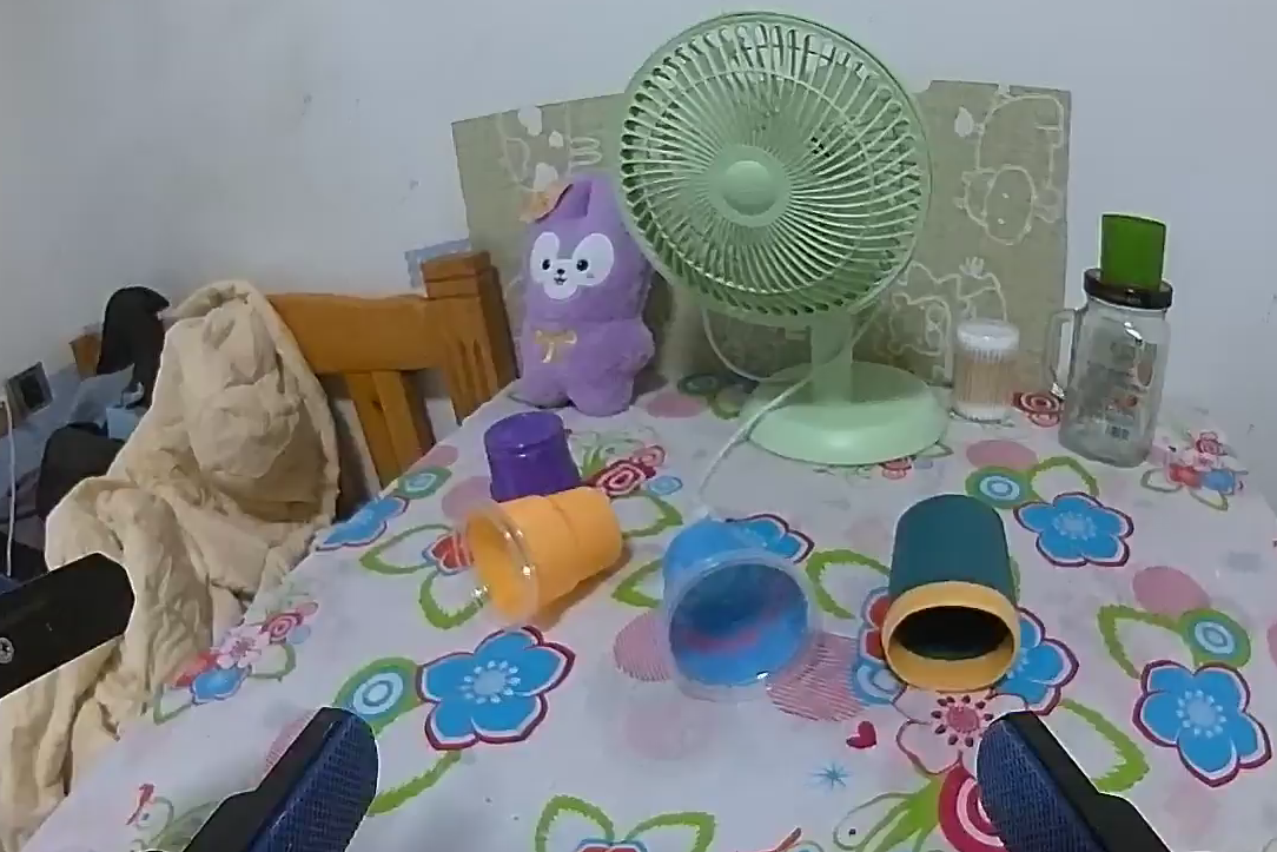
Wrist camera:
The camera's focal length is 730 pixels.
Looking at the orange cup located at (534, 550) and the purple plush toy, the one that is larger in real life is the purple plush toy.
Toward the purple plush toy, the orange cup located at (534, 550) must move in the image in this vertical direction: up.
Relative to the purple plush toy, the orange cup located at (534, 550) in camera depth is closer.
